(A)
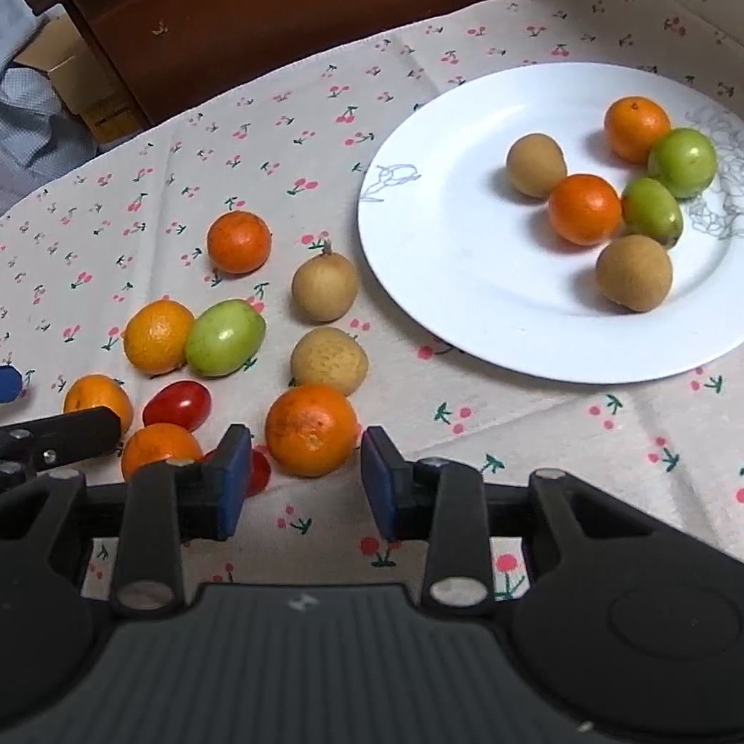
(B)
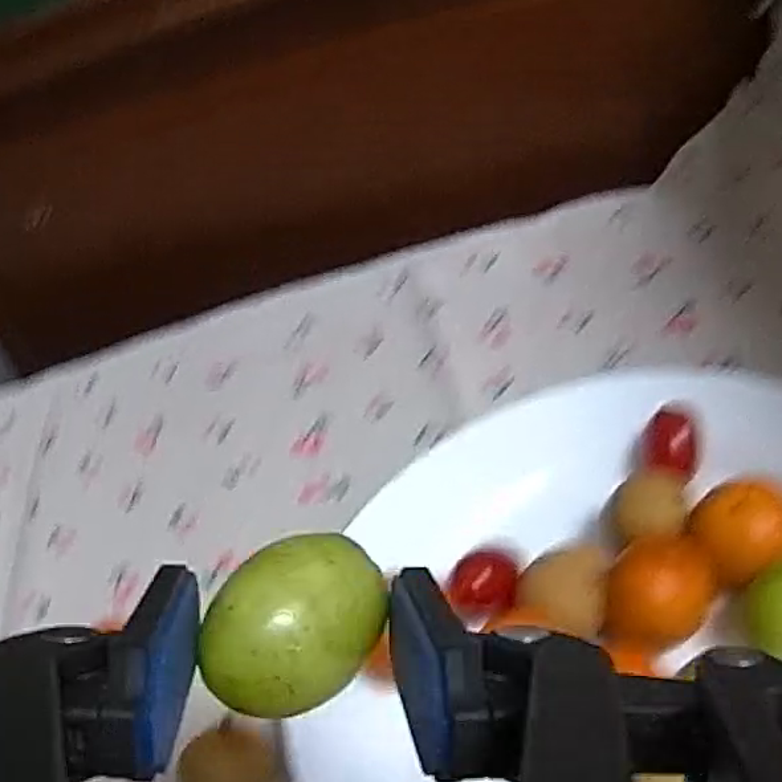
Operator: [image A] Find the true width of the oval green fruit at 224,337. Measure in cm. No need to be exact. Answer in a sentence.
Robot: The true width of the oval green fruit at 224,337 is 4 centimetres.
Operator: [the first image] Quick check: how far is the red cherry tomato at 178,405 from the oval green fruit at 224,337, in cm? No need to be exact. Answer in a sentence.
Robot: The 3D distance between the red cherry tomato at 178,405 and the oval green fruit at 224,337 comes to 3 centimetres.
